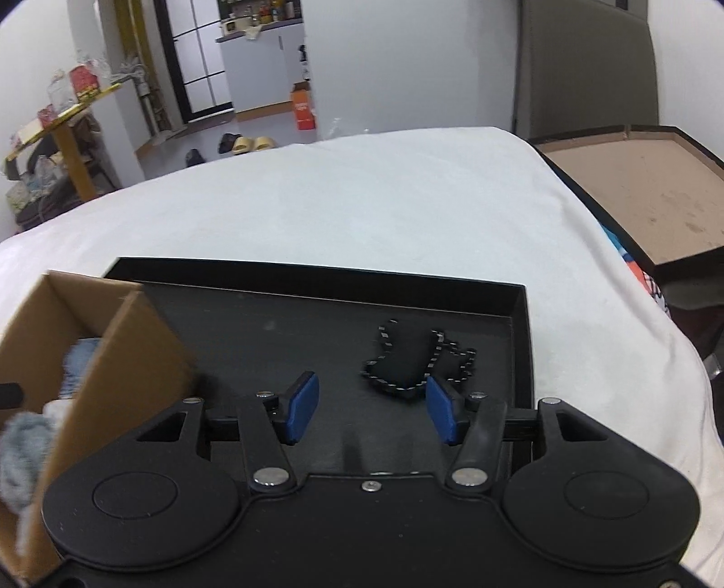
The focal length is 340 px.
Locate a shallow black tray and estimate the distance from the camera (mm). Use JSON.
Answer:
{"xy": [317, 283], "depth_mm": 250}

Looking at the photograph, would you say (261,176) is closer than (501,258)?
No

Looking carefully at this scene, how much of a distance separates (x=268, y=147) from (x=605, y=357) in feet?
6.006

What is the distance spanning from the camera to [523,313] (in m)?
0.201

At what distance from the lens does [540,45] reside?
1.410 feet

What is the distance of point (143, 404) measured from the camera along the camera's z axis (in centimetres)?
15.5

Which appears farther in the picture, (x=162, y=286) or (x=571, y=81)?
(x=571, y=81)

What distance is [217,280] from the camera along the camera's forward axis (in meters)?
0.272

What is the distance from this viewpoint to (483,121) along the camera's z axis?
1.339 metres

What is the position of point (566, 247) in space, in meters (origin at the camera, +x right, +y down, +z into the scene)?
(0.189, -0.049, 0.286)

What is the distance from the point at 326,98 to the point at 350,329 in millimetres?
1400

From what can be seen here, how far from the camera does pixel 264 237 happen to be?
0.345 meters

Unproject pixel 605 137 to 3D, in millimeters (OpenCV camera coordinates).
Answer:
(425, -292, 451)

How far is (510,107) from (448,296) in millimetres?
1485

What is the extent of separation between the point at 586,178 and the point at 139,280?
23.69 inches

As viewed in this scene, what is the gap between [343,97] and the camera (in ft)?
4.215

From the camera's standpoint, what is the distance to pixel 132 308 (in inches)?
5.92

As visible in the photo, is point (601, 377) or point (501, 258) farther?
point (501, 258)
